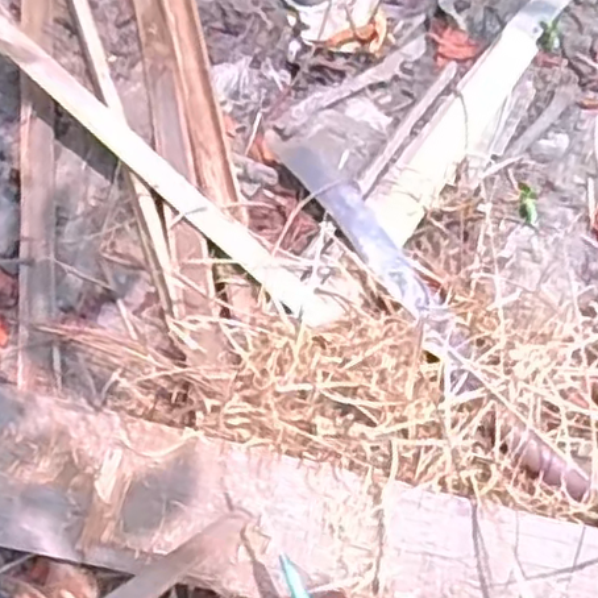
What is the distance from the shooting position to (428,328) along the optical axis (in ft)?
2.275

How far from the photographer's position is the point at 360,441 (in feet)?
1.923

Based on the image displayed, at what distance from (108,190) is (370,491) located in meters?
0.401

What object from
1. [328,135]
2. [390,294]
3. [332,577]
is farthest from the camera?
[328,135]

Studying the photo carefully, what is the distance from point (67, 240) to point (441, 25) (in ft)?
1.399

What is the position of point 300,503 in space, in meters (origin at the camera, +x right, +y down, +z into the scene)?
(0.001, 0.141, 0.566)

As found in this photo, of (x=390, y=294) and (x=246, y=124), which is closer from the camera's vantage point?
(x=390, y=294)

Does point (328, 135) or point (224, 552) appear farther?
point (328, 135)

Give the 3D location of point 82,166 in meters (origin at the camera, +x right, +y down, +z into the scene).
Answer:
(-0.206, -0.126, 0.816)

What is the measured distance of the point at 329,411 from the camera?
657 mm

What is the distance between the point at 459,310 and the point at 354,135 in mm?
207

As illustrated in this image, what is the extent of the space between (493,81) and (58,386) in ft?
1.610

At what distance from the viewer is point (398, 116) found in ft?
2.630

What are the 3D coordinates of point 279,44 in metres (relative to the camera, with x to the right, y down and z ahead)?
(-0.019, -0.260, 0.869)

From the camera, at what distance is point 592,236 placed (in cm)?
77.3

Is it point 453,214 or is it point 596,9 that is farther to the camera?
point 596,9

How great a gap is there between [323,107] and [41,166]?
0.271 m

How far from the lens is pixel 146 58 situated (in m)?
0.838

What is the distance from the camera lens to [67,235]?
2.585 feet

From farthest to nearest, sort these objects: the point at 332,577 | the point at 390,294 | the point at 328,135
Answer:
the point at 328,135
the point at 390,294
the point at 332,577

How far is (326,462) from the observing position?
1.925 ft

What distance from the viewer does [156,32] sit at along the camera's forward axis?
850mm

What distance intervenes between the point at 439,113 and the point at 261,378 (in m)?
0.327
